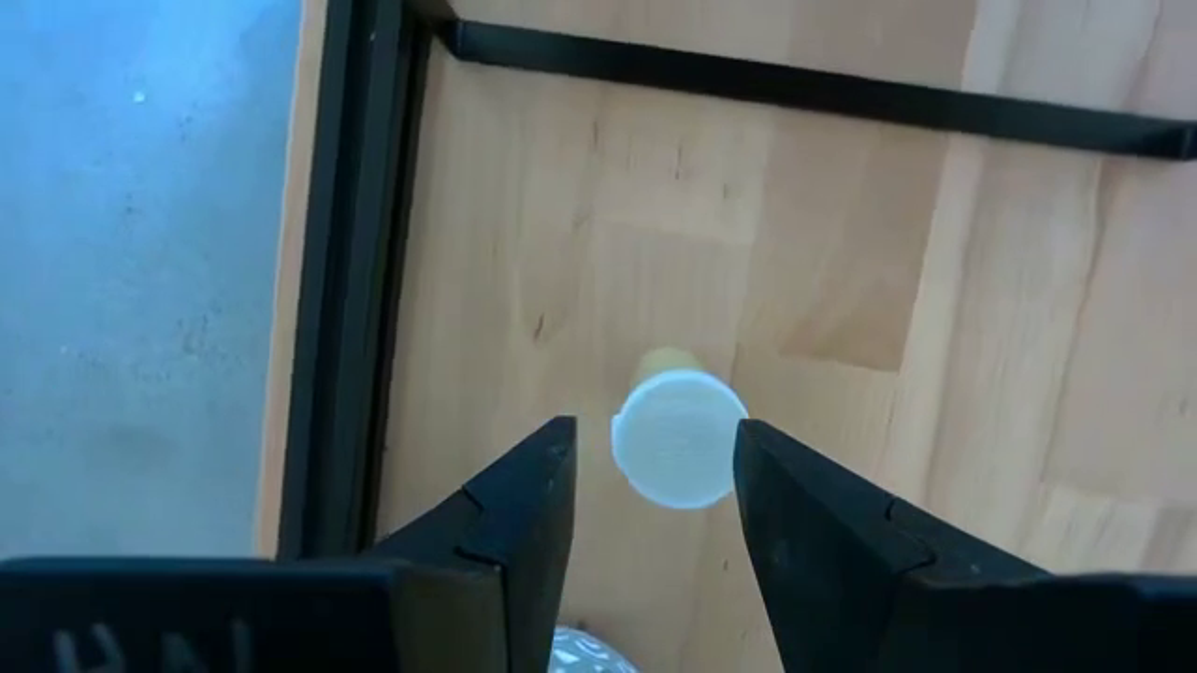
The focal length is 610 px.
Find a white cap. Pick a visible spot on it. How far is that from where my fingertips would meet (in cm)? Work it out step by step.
Where the fingertips would meet: at (660, 447), depth ≈ 11.0 cm
White cap: at (674, 440), depth ≈ 12.1 cm
Forward = object depth − fingertip depth = 12.1 − 11.0 = 1.1 cm
Right of the fingertips ≈ 0.4 cm
Down from the fingertips ≈ 0.1 cm
Straight-line distance = √(forward² + right² + down²) = √(1.1² + 0.4² + 0.1²) = 1.2 cm
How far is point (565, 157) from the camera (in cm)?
18.0
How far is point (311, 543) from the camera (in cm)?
17.3
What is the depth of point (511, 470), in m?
0.08
